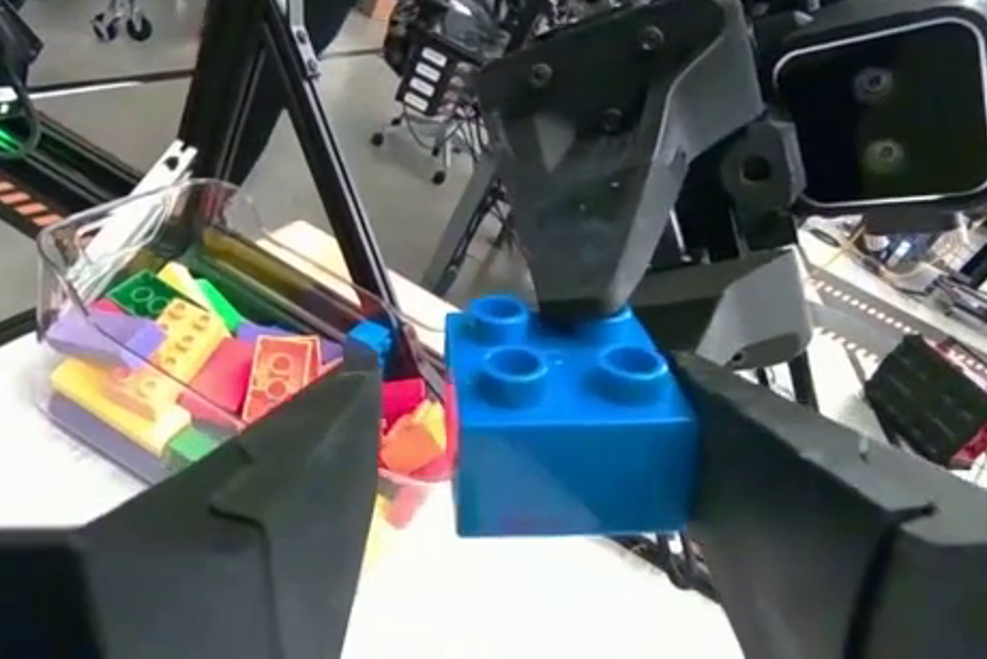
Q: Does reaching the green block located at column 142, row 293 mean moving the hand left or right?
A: Left
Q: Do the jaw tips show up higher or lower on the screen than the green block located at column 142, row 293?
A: Lower
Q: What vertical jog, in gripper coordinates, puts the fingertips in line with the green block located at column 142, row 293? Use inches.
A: Down 4.7 in
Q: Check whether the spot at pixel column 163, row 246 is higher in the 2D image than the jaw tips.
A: Yes
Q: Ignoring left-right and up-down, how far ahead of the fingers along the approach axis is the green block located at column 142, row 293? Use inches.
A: 13.2 in
